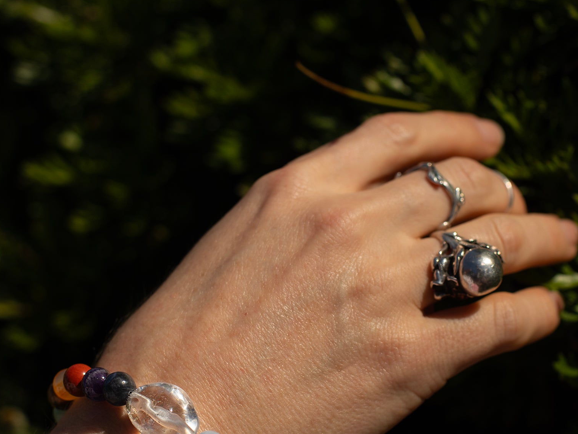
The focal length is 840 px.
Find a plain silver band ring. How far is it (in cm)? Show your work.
Location: (443, 184)
Endpoints: (417, 164), (460, 209)
Apparent size = sqrt((460 - 417)^2 + (209 - 164)^2) = 62 px
Actual size ≈ 1.7 cm
Depth = focal length * actual size / apparent size = 840 * 1.7 / 62 = 23.0 cm
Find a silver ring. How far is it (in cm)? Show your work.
Location: (465, 268)
Endpoints: (432, 273), (503, 264)
Apparent size = sqrt((503 - 432)^2 + (273 - 264)^2) = 72 px
Actual size ≈ 1.8 cm
Depth = focal length * actual size / apparent size = 840 * 1.8 / 72 = 21.0 cm
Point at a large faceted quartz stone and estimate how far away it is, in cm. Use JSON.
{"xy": [163, 415], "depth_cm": 19.6}
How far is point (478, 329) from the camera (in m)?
0.209
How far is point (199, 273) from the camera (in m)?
0.230
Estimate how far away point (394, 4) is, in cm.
29.0
